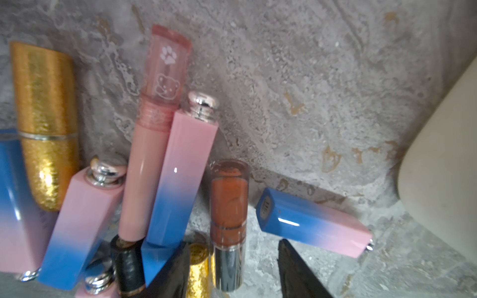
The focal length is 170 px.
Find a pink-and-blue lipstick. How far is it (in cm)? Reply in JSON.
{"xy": [180, 180], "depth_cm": 8.1}
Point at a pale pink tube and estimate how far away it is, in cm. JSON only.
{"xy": [144, 167], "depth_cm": 8.0}
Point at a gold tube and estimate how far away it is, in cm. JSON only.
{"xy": [198, 268], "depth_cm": 10.3}
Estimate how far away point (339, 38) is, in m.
0.086
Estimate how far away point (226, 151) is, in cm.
9.9
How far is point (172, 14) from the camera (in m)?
0.077
